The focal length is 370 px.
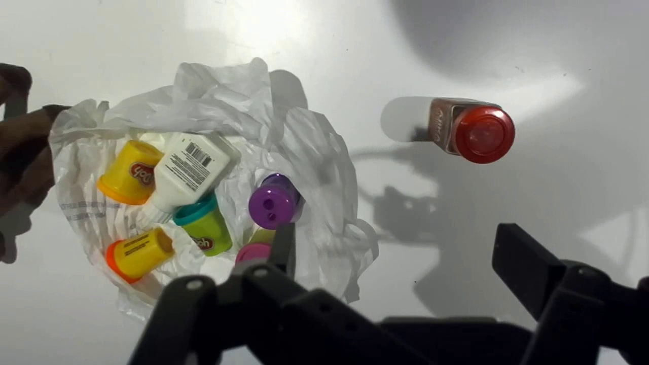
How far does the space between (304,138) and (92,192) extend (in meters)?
0.245

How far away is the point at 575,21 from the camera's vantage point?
351mm

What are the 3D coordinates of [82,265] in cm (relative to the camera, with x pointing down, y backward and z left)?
(10.1, -46.9, 30.7)

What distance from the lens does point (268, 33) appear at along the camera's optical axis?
1.218ft

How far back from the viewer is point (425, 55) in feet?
1.208

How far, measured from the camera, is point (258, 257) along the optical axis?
386mm

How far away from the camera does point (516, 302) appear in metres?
0.445

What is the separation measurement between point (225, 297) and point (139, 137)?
350mm

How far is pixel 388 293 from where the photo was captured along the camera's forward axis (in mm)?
454

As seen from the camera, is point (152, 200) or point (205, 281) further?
point (152, 200)

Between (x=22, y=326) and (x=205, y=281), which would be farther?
(x=22, y=326)

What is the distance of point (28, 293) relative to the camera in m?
0.489

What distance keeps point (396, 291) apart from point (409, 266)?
3.7 centimetres

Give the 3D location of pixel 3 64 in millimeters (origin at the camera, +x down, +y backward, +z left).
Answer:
(-125, -387, 335)

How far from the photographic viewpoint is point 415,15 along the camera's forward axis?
0.358 m

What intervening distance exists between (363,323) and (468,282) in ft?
1.308

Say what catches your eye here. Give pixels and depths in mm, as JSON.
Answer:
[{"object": "green tub", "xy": [216, 233], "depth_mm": 400}, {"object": "purple container", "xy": [272, 204], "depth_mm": 365}, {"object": "white labelled bottle", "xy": [190, 161], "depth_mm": 376}, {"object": "yellow tub", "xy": [129, 170], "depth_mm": 379}, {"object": "orange-lidded tub", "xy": [144, 253], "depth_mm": 405}]
